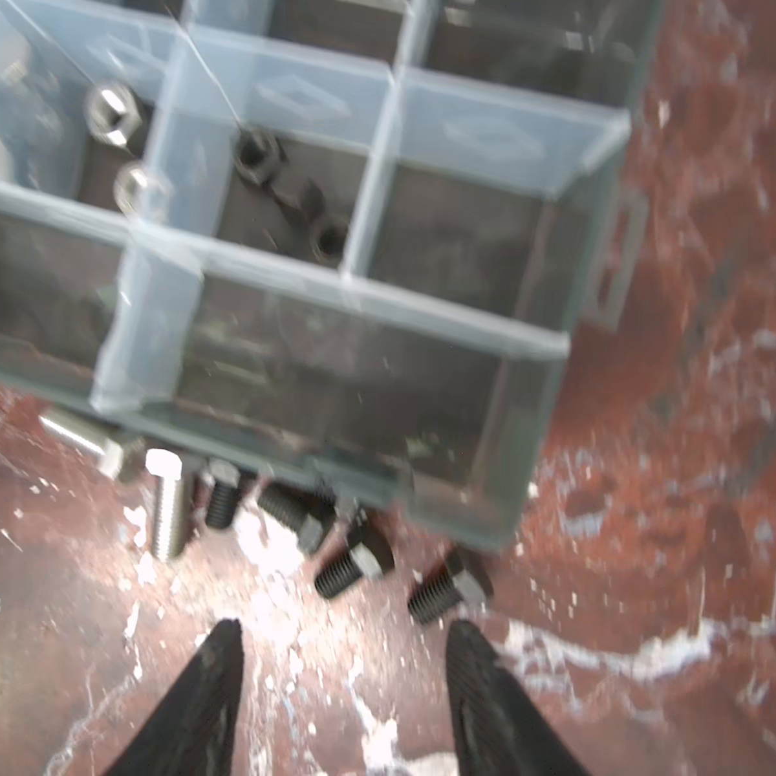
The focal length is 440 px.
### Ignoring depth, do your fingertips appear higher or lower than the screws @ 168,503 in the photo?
Lower

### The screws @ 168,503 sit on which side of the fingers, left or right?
Left

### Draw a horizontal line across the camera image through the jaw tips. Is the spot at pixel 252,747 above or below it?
Below

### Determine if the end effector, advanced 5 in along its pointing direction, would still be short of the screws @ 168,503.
No

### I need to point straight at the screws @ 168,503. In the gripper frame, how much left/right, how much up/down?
2.9 in left / 1.6 in down

